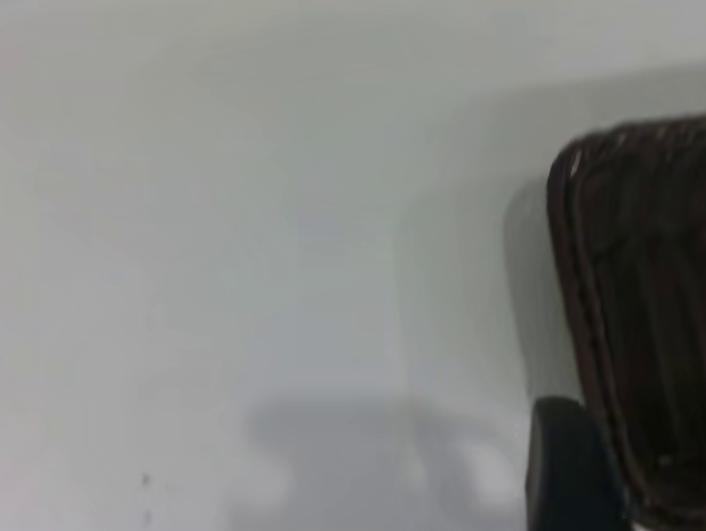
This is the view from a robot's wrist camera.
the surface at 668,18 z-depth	529 millimeters
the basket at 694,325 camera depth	466 millimeters
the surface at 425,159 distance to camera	513 millimeters
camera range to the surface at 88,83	535 millimeters
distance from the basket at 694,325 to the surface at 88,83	396 millimeters
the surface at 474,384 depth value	477 millimeters
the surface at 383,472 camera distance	467 millimeters
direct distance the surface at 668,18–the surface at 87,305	404 millimeters
